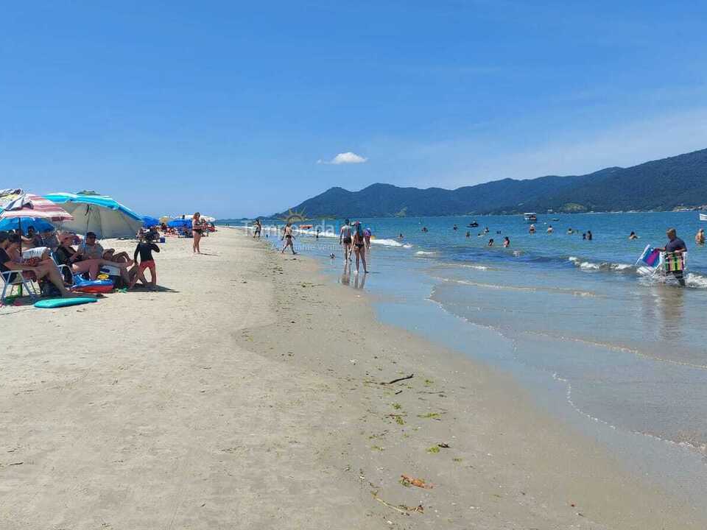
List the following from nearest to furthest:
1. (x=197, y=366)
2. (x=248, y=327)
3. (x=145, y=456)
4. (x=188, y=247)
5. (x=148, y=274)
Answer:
1. (x=145, y=456)
2. (x=197, y=366)
3. (x=248, y=327)
4. (x=148, y=274)
5. (x=188, y=247)

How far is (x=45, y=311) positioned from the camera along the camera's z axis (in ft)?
27.6

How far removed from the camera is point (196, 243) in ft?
78.9

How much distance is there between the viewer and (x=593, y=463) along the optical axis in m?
4.26

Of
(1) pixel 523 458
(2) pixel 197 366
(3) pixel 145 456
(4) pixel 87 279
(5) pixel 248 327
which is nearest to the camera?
(3) pixel 145 456

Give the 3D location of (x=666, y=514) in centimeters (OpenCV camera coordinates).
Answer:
(190, 153, 352)

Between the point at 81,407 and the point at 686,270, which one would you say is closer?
the point at 81,407

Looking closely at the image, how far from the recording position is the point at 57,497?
2941 mm

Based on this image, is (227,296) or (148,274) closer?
(227,296)

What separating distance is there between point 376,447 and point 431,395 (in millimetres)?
1628

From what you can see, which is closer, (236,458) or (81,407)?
(236,458)

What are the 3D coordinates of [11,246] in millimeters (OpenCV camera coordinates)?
(-6105, -321, 9409)

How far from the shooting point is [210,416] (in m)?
4.39

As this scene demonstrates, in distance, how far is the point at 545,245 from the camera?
1626 inches

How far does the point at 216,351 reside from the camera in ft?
21.2

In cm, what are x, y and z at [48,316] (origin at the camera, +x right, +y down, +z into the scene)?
(-460, 77, 799)

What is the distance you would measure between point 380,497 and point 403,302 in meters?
9.12

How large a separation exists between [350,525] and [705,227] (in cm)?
8504

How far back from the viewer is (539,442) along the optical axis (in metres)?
4.62

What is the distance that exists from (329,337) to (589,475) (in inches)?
178

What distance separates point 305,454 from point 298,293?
9.21m

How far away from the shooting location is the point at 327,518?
3.07 m

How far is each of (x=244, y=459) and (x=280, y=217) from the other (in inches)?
1062
